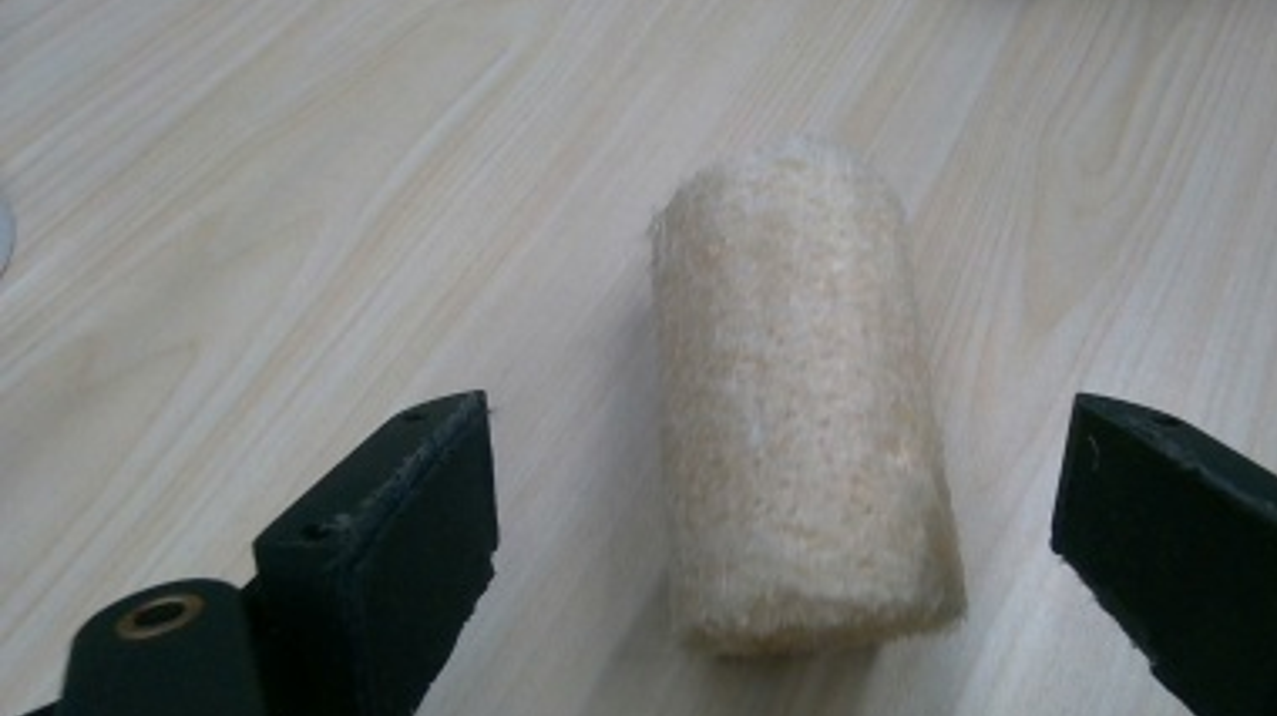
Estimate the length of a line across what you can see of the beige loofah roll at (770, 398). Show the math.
Real size: about 4.3 cm
Edge pixels: (665, 414), (924, 377)
Size in pixels = sqrt((924 - 665)^2 + (414 - 377)^2) = 262 px
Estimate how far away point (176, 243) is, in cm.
17.4
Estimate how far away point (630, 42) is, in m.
0.206
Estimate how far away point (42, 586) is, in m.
0.140
